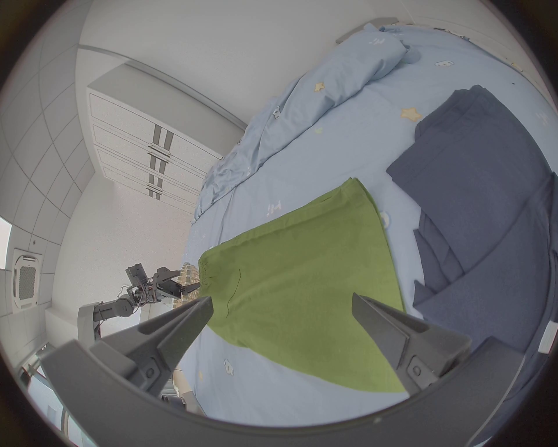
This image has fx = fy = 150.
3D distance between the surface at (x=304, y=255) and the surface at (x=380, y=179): 160 mm.
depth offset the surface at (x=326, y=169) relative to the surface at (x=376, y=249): 117 mm.
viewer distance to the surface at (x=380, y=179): 185 mm.
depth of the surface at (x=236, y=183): 641 mm.
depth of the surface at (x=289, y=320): 191 mm.
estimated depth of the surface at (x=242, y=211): 494 mm.
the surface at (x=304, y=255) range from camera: 232 mm.
